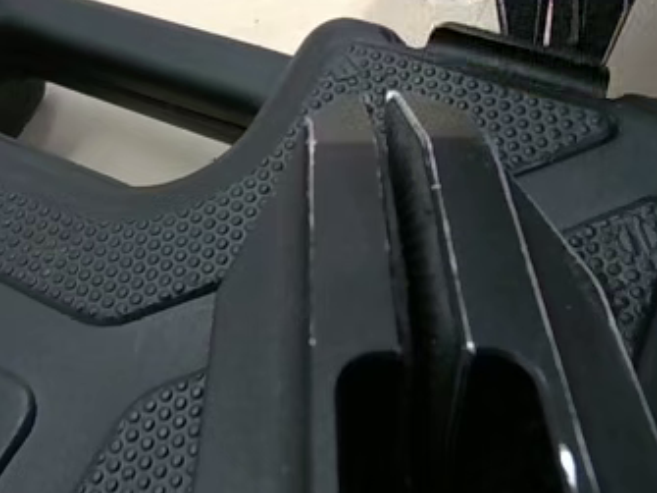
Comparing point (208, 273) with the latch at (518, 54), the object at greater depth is the latch at (518, 54).
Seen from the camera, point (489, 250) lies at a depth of 7 centimetres.
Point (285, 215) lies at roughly 8 centimetres from the camera.
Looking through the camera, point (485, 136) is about 9 centimetres away.
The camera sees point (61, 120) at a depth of 21 centimetres.
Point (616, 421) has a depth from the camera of 6 centimetres.
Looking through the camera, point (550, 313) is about 6 centimetres away.
